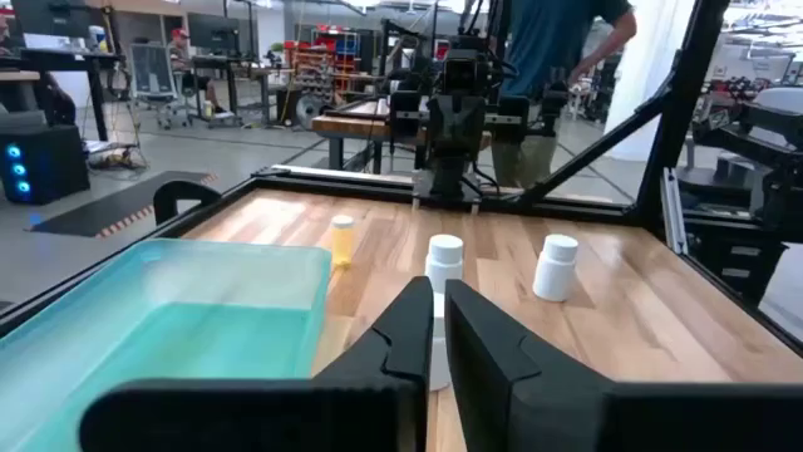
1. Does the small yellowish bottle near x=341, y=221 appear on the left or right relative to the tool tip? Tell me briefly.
Looks like left.
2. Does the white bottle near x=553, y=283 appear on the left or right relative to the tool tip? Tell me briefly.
Looks like right.
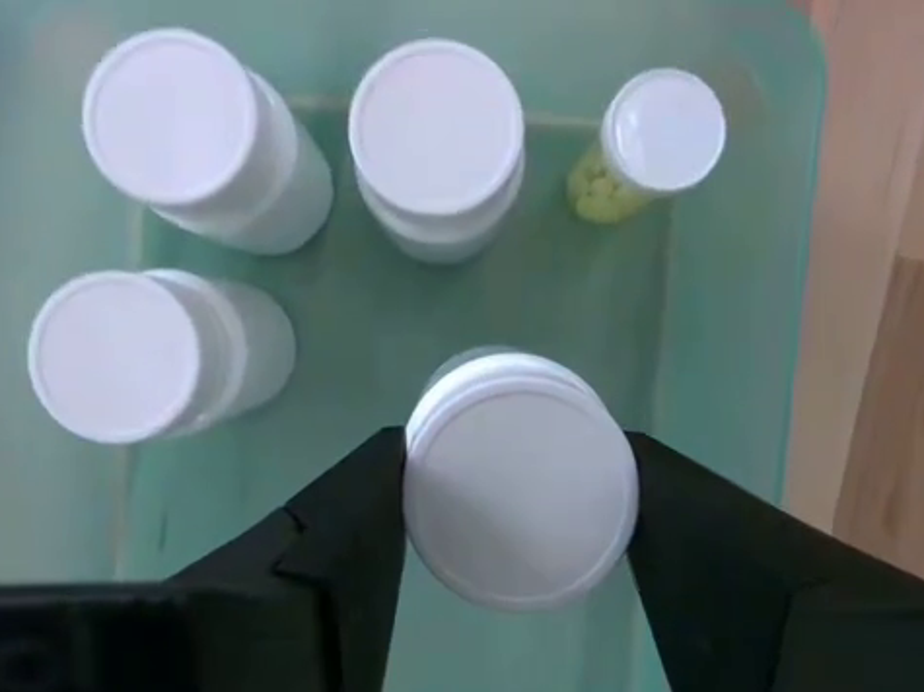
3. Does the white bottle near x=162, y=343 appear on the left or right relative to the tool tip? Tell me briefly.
Looks like left.
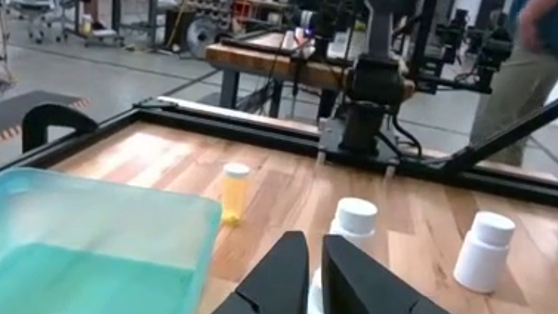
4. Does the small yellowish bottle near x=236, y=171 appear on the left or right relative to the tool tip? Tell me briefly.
Looks like left.
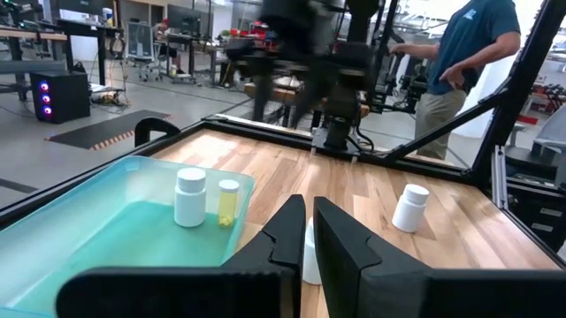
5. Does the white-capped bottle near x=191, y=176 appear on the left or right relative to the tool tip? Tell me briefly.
Looks like left.
